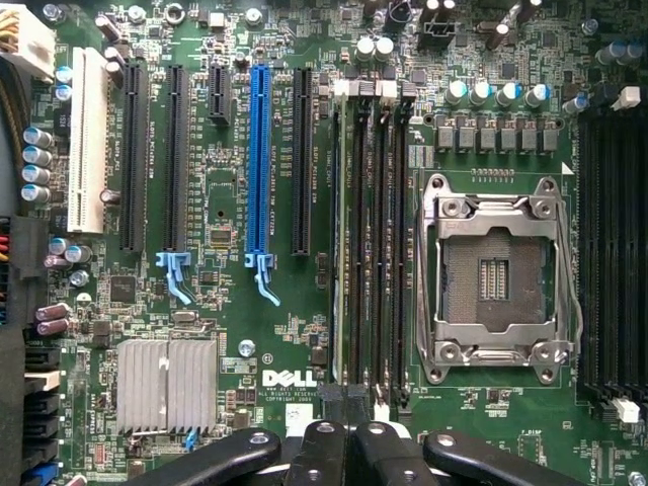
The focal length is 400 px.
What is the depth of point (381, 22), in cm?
20.2
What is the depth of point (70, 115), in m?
0.19
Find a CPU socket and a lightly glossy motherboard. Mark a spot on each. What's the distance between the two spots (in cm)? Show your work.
CPU socket: at (491, 308), depth ~ 19.6 cm
Lightly glossy motherboard: at (296, 205), depth ~ 19.4 cm
Offset across the image ~ 10.9 cm
Depth offset = 19.6 - 19.4 = 0.2 cm
Total distance = sqrt(offset across the image**2 + depth offset**2) = sqrt(10.9**2 + 0.2**2) = 10.9 cm
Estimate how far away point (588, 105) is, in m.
0.20
